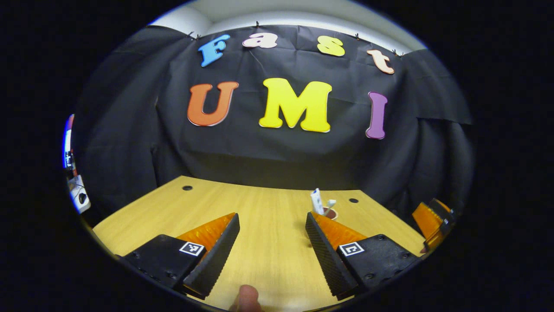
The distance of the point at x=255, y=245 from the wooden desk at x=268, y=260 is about 7.2 cm.
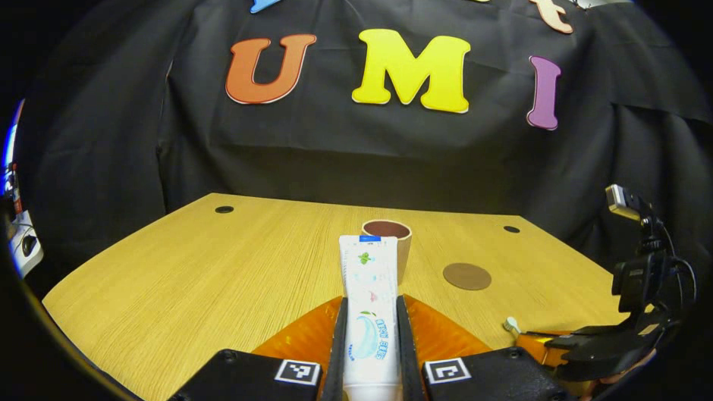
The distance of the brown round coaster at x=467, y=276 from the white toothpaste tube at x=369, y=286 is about 30.2 cm.
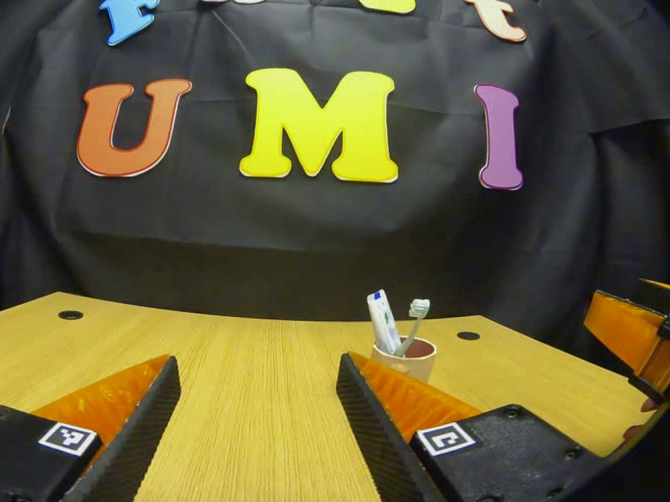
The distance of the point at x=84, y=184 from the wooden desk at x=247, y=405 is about 64.6 cm.
